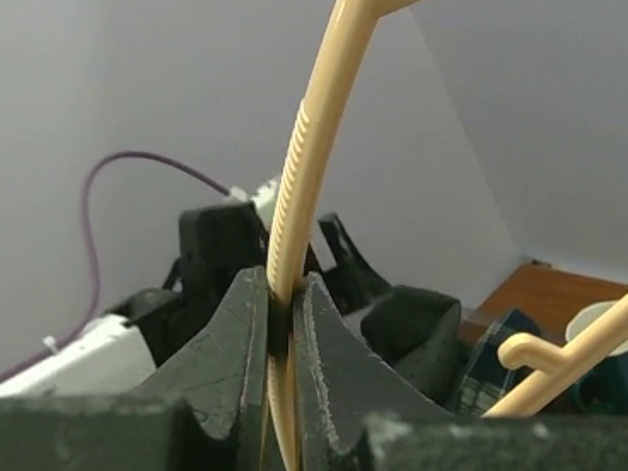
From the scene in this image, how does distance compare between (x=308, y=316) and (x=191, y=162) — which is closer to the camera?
(x=308, y=316)

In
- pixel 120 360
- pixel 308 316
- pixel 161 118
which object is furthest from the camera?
pixel 161 118

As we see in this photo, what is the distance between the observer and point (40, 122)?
73.4cm

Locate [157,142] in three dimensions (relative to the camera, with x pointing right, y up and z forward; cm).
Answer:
(-18.9, 11.3, 80.1)

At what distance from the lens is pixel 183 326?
0.549m

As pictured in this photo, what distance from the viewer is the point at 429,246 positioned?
102.3 centimetres

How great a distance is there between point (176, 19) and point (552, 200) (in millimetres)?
577

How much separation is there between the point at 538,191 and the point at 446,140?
15.2cm

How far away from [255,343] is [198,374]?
0.046 feet

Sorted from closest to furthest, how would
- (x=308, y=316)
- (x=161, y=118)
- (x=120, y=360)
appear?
1. (x=308, y=316)
2. (x=120, y=360)
3. (x=161, y=118)

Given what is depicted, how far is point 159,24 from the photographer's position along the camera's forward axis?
783 millimetres

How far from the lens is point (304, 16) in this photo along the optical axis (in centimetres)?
87.0

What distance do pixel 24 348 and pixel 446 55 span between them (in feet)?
2.208

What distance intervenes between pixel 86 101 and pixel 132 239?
171 mm

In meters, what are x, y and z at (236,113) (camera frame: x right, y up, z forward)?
(-0.099, 0.155, 0.845)

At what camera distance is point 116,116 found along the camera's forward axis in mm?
774

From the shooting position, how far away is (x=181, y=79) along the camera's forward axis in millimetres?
805

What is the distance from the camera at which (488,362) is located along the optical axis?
0.747 meters

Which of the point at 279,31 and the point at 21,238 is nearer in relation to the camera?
the point at 21,238

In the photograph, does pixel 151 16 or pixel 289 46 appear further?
pixel 289 46

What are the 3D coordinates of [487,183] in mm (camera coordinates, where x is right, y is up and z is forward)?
(270, 83, 1061)

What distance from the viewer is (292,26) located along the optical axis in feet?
2.836

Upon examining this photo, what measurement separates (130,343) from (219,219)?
0.129 m
